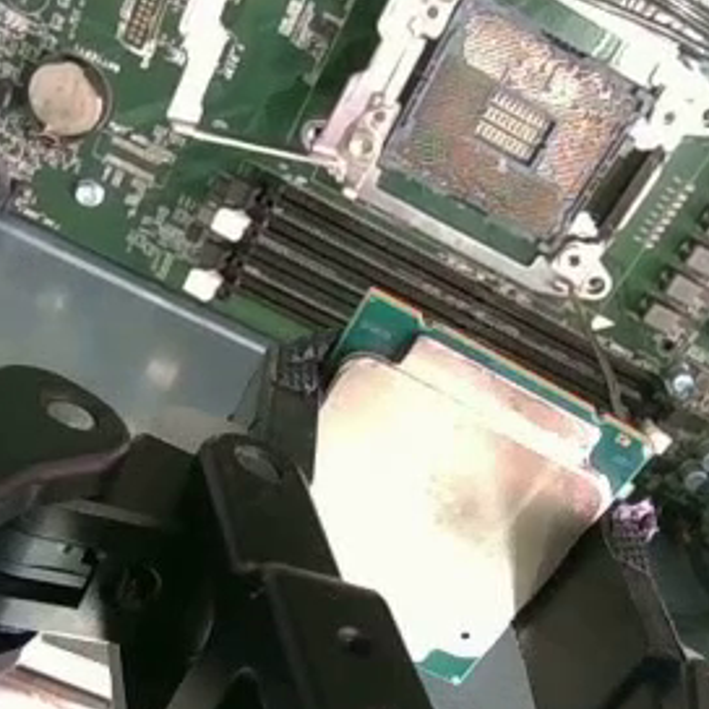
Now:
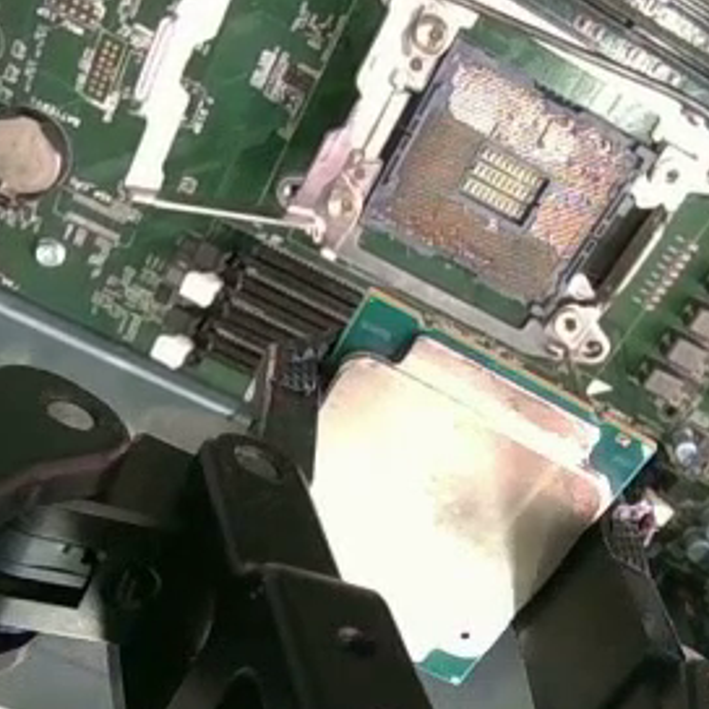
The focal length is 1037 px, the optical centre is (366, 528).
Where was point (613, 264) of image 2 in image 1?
[615, 203]
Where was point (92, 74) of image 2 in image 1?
[132, 22]
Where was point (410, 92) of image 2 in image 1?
[426, 39]
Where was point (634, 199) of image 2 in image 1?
[634, 141]
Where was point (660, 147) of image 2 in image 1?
[659, 91]
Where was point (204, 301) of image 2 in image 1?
[234, 235]
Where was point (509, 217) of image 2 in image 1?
[518, 158]
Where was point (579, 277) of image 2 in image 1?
[583, 216]
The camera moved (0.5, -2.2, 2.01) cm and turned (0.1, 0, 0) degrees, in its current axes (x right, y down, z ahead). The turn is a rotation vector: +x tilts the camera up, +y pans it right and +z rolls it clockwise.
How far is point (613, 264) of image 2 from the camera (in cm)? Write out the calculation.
In image 1: (615, 203)
Lens distortion: small
Corrected for the turn = (615, 203) rotated by (-0.1, 0, 0) degrees = (615, 205)
Shift in y = 205 - 264 = -59 px
Pixels from centre = 205 - 528 = -323 px
Depth = (focal length * move down - pixels from centre * move ahead) / shift = (1037 * (-2.2) - (-323) * 2.01) / (-59) = (-2281.4 - (-649.23)) / (-59) = -1632.17 / (-59) = 27.7 cm
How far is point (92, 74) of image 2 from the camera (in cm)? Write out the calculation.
In image 1: (132, 22)
Lens distortion: small
Corrected for the turn = (132, 22) rotated by (-0.1, 0, 0) degrees = (132, 24)
Shift in y = 24 - 74 = -50 px
Pixels from centre = 24 - 528 = -504 px
Depth = (focal length * move down - pixels from centre * move ahead) / shift = (1037 * (-2.2) - (-504) * 2.01) / (-50) = (-2281.4 - (-1013.04)) / (-50) = -1268.36 / (-50) = 25.4 cm
